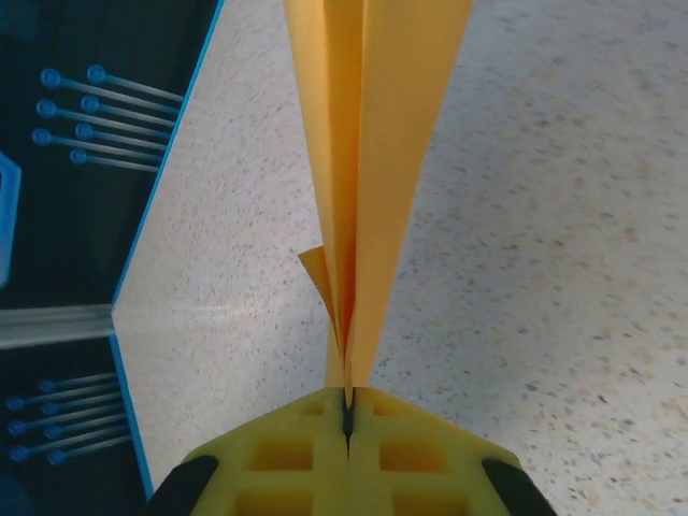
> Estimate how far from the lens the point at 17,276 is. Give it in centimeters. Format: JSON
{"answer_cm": 59.3}
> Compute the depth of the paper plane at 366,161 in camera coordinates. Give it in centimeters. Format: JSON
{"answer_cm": 8.9}
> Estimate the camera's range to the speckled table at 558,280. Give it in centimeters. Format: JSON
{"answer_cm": 18.9}
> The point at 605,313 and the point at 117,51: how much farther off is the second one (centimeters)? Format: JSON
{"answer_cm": 26.4}
